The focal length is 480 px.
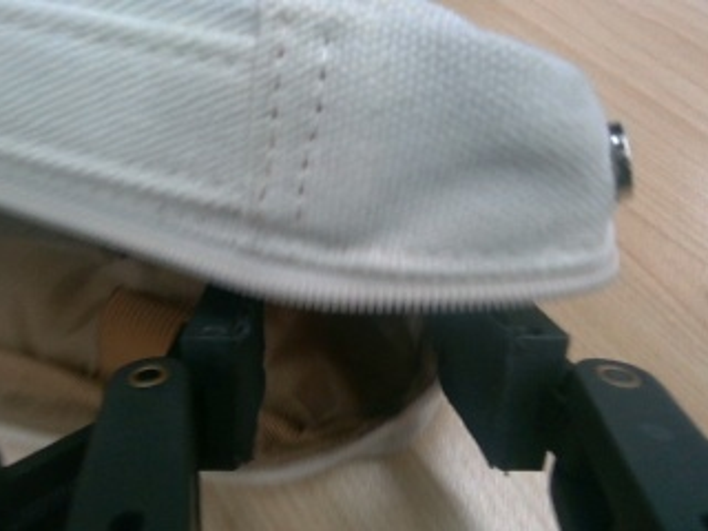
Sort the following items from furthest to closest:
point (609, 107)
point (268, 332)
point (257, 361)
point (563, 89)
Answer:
point (609, 107) > point (268, 332) > point (257, 361) > point (563, 89)

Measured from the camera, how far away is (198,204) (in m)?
0.061

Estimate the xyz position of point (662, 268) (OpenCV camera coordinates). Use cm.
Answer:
(8.8, 0.1, 14.6)

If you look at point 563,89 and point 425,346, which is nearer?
point 563,89

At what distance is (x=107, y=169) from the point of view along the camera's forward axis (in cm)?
6.1

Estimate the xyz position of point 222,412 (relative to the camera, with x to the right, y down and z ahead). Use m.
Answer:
(-0.020, 0.022, 0.071)

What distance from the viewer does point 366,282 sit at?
60 millimetres

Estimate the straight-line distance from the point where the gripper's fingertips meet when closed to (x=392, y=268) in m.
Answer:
0.054

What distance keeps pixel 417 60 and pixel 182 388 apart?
1.97 inches

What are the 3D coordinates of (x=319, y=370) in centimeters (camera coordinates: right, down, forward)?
(-0.8, 2.4, 10.9)

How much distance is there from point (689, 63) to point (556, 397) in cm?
17.3

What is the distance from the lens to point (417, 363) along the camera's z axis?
110mm

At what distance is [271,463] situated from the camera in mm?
112

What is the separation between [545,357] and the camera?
2.89 inches

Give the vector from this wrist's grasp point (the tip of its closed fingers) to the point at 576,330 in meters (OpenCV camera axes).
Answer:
(0.062, 0.009, 0.023)

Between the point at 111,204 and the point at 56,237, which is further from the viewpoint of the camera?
the point at 56,237

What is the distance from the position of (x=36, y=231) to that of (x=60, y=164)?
84 mm

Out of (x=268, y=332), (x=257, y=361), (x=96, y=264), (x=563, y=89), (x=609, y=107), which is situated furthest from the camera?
(x=609, y=107)

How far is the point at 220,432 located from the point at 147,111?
4.7 cm

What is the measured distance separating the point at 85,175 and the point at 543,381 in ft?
0.236

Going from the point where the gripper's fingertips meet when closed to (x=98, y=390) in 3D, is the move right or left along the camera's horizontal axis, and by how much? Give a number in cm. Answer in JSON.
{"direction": "left", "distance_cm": 5.6}

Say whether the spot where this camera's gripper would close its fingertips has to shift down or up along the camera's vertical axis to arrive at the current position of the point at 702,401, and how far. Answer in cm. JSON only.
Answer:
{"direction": "down", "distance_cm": 2.6}

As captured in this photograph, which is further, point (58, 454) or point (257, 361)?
point (257, 361)

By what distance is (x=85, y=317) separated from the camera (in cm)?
12.0

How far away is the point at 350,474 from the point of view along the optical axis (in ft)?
0.377

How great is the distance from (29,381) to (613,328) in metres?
0.153

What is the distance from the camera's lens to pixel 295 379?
0.106 m
